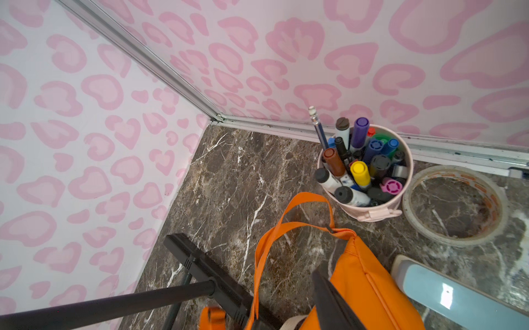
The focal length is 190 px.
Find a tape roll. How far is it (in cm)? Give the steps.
Position in the image: (463, 173)
Endpoints: (443, 243), (468, 169)
Span in pixels = √((468 - 443)² + (243 - 169)²) = 78 px
Physical span ≈ 9.5 cm
Depth = focal length × physical span / span in pixels = 190 × 9.5 / 78 = 23.1 cm
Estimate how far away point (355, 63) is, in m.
0.25
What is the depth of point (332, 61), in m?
0.26
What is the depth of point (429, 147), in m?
0.28
